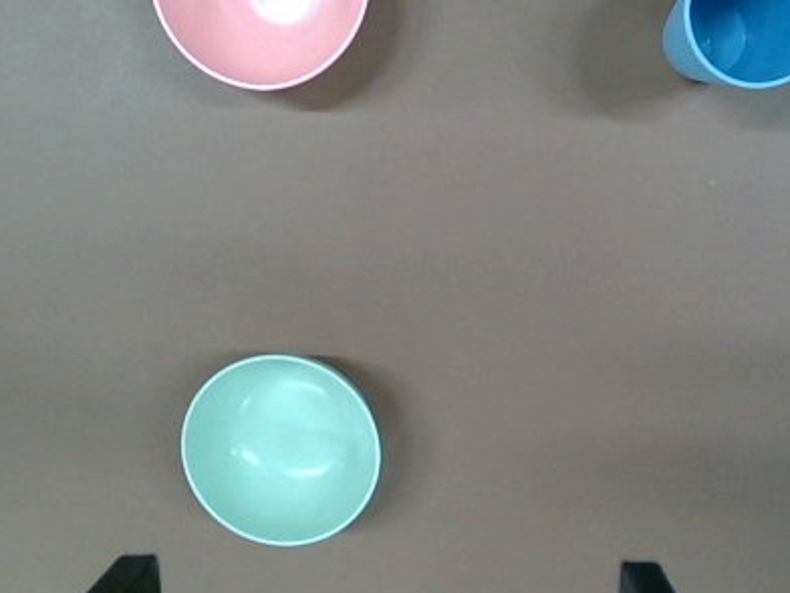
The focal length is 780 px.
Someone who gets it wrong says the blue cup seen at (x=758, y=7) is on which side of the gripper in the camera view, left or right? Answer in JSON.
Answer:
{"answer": "left"}
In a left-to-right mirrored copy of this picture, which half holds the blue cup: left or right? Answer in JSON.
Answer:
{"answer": "left"}
